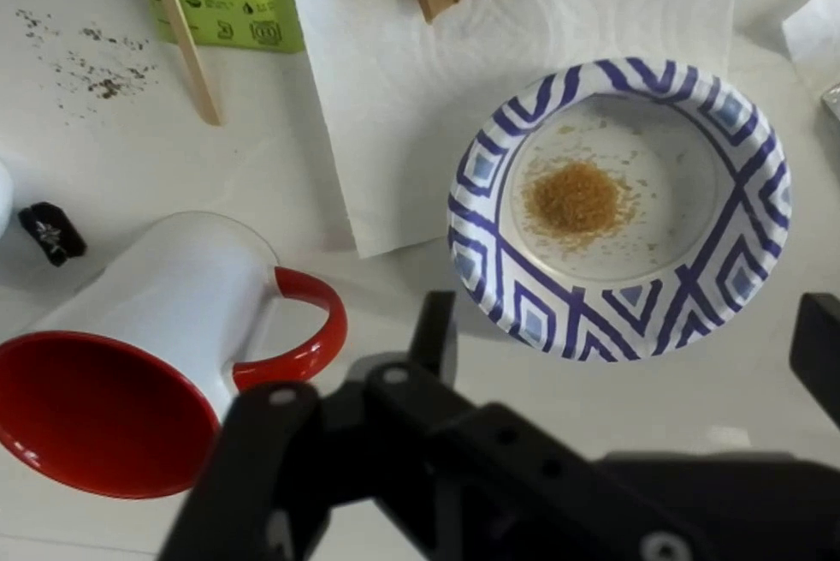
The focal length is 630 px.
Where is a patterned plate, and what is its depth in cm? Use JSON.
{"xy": [613, 299], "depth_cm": 32.6}
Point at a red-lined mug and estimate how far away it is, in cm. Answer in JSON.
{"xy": [108, 389], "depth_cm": 27.5}
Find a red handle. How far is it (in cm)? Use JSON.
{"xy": [301, 361], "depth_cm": 25.8}
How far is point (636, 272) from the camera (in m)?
0.33
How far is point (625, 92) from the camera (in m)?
0.25
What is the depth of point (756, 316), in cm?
35.0
